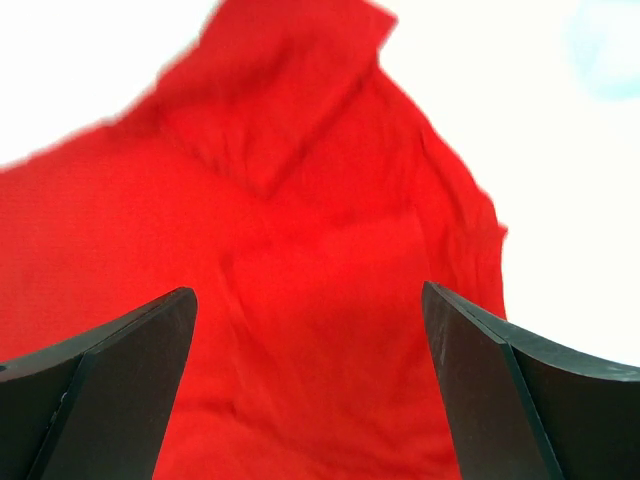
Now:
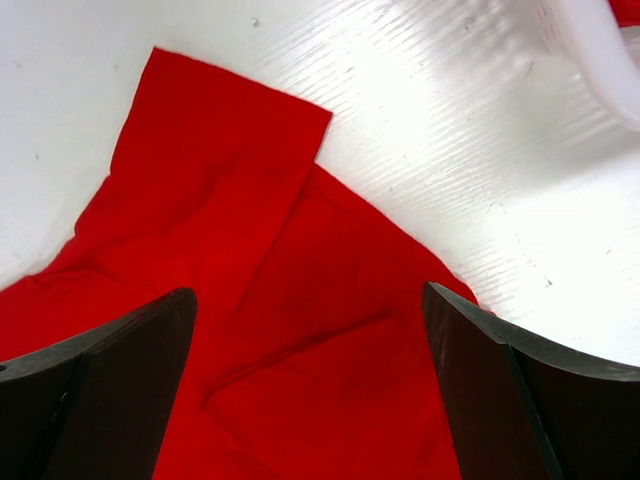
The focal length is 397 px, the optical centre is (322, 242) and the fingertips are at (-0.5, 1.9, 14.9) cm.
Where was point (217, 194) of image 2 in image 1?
[285, 73]
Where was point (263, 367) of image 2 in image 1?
[285, 244]
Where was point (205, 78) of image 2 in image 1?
out of view
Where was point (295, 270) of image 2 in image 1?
[337, 154]
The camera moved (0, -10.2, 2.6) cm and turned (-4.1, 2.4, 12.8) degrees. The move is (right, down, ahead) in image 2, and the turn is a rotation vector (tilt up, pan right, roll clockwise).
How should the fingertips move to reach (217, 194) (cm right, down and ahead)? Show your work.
Match in image 1: (285, 73)
Lens distortion: small
Without the rotation = (285, 73) rotated by (4.1, -2.4, -12.8) degrees = (225, 52)
Parallax in y = 52 - 194 = -142 px
Pixels from centre = 52 - 242 = -190 px
Depth = (focal length * move down - pixels from centre * move ahead) / parallax = (397 * (-10.2) - (-190) * 2.6) / (-142) = (-4049.4 - (-494)) / (-142) = -3555.4 / (-142) = 25.0 cm
Right of the camera = (x - centre x) * depth / focal length = (217 - 322) * 25.0 / 397 = -6.6 cm
Down from the camera = (y - centre y) * depth / focal length = (194 - 242) * 25.0 / 397 = -3.0 cm
From the fingertips = (right, down, depth) - fingertips = (-6.6, -3.0, 25.0) - (-0.5, 1.9, 14.9) = (-6.1, -4.9, 10.1) cm
Between the fingers? no
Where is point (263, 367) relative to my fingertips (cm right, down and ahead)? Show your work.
Match in image 1: (285, 244)
Lens distortion: small
Without the rotation = (285, 244) rotated by (4.1, -2.4, -12.8) degrees = (266, 226)
Parallax in y = 226 - 367 = -141 px
Pixels from centre = 226 - 242 = -16 px
Depth = (focal length * move down - pixels from centre * move ahead) / parallax = (397 * (-10.2) - (-16) * 2.6) / (-141) = (-4049.4 - (-41.6)) / (-141) = -4007.8 / (-141) = 28.4 cm
Right of the camera = (x - centre x) * depth / focal length = (263 - 322) * 28.4 / 397 = -4.2 cm
Down from the camera = (y - centre y) * depth / focal length = (367 - 242) * 28.4 / 397 = 8.9 cm
From the fingertips = (right, down, depth) - fingertips = (-4.2, 8.9, 28.4) - (-0.5, 1.9, 14.9) = (-3.7, 7.0, 13.5) cm
Between the fingers? no
